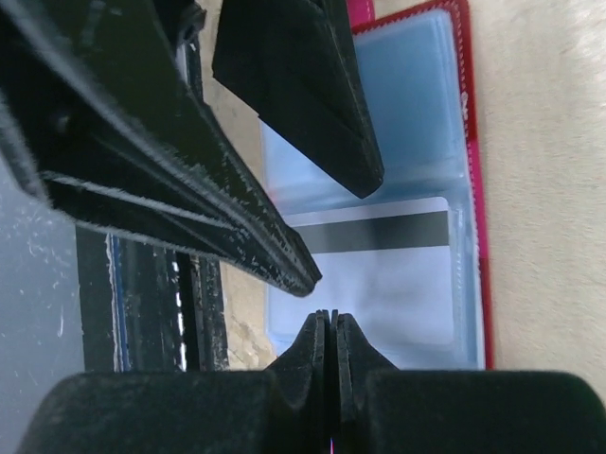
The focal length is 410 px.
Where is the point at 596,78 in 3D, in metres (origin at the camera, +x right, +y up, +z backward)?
(0.097, 0.049, -0.128)

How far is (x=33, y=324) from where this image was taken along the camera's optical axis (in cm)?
36.7

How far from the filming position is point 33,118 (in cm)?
9.1

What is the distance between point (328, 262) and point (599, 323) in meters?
0.101

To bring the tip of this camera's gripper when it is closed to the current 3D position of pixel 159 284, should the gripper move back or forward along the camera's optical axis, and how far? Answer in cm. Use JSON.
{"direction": "forward", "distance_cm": 12.0}

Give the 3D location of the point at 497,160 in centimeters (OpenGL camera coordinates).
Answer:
(7.2, 2.5, -14.7)

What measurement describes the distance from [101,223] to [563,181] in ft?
0.488

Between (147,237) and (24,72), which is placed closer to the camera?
(24,72)

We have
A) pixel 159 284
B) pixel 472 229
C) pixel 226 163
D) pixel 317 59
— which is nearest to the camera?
pixel 226 163

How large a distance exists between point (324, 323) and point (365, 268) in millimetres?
45

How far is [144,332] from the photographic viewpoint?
0.277 m

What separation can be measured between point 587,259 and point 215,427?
142mm

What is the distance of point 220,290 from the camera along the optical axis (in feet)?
0.786

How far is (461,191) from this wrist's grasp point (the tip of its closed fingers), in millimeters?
64

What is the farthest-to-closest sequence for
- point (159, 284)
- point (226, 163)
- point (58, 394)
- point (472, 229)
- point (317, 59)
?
point (159, 284) → point (472, 229) → point (317, 59) → point (226, 163) → point (58, 394)

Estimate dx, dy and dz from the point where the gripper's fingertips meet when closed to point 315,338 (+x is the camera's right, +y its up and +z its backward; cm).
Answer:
(-0.7, -0.1, 3.8)

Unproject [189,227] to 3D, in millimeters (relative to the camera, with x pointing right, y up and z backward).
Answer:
(-34, 0, -128)

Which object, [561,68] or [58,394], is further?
[561,68]

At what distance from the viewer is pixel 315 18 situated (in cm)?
11.5

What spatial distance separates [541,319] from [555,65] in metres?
0.089

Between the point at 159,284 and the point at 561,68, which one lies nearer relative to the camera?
the point at 561,68

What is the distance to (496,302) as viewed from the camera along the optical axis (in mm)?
148

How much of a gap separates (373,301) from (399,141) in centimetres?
6.4

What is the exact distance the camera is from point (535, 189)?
0.457 feet

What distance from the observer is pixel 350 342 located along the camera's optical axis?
105 millimetres

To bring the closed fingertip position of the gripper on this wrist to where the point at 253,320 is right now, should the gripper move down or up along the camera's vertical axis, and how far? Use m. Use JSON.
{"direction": "down", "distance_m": 0.022}

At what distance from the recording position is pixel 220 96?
23.8 cm
